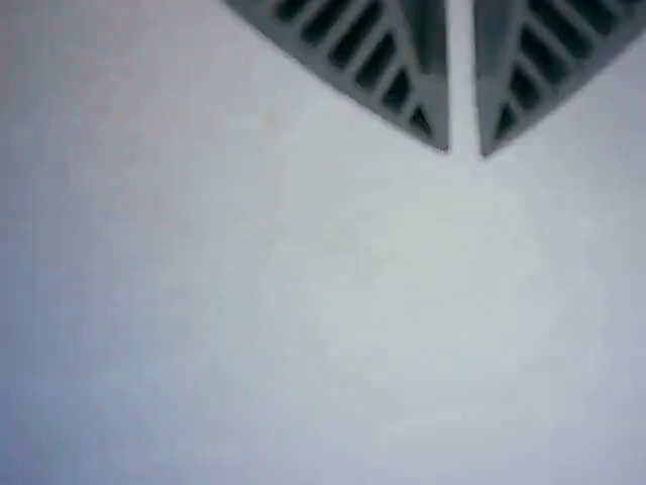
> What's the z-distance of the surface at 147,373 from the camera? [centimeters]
The distance between the lens and the surface at 147,373 is 16.4 centimetres.
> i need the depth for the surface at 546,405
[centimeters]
Measured from the camera, the surface at 546,405 is 16.5 centimetres away.
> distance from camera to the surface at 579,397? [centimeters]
The distance between the lens and the surface at 579,397 is 16.6 centimetres.
